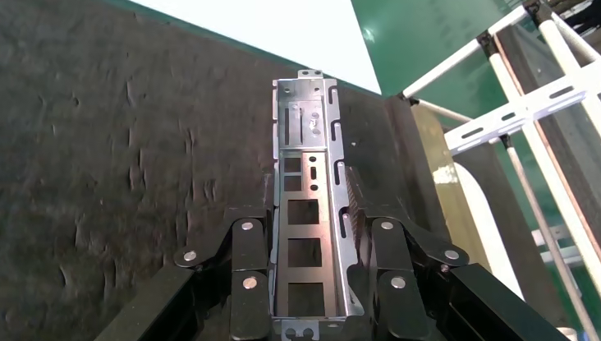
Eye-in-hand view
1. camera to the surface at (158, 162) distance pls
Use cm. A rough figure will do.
15 cm
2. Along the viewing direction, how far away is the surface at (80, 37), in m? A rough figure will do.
0.16 m
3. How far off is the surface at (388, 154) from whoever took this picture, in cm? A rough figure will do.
27 cm
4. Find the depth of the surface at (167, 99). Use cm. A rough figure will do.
17 cm
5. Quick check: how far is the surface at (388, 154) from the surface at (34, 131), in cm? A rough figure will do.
22 cm
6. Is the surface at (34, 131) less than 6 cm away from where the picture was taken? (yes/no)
no
